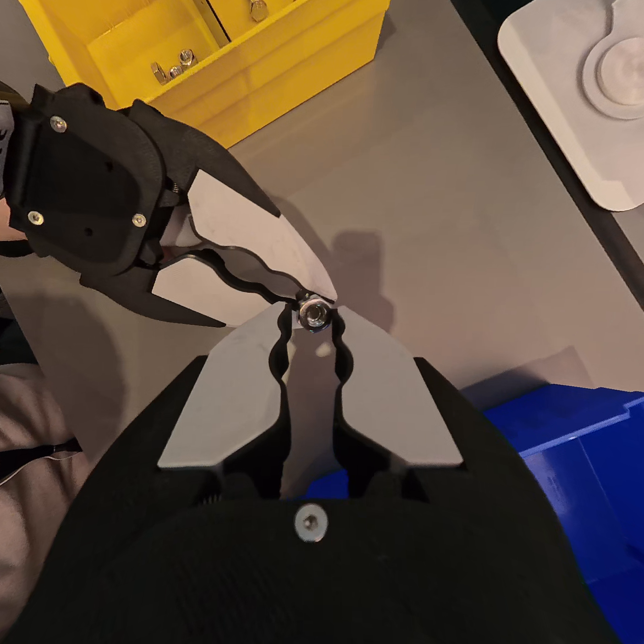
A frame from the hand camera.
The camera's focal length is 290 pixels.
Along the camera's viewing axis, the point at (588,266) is 0.289 m out.
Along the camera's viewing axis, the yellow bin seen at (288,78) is 0.261 m out.
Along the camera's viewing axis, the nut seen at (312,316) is 0.140 m out.
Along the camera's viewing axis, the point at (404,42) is 0.301 m out.
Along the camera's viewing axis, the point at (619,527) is 0.280 m out.
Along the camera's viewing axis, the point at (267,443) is 0.069 m out.
